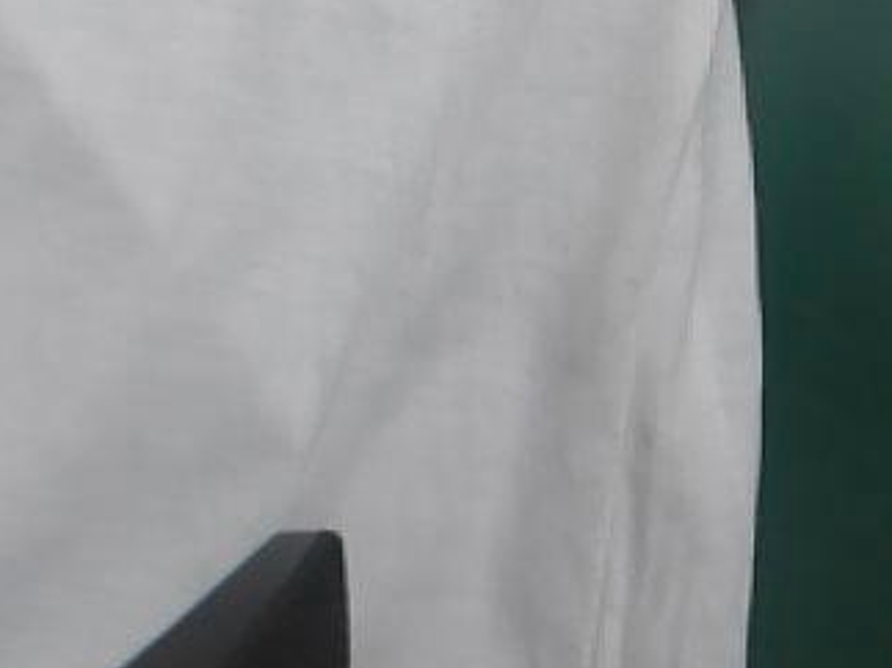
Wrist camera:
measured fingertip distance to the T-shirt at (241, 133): 13 cm
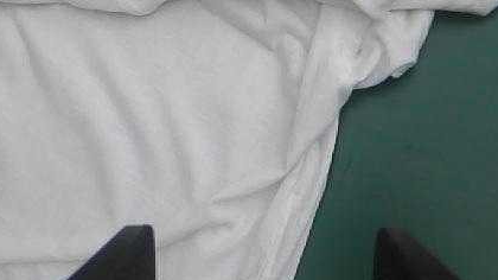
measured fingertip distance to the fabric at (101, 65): 30 cm
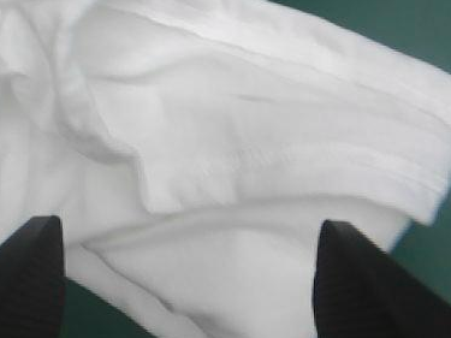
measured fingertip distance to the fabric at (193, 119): 10 cm
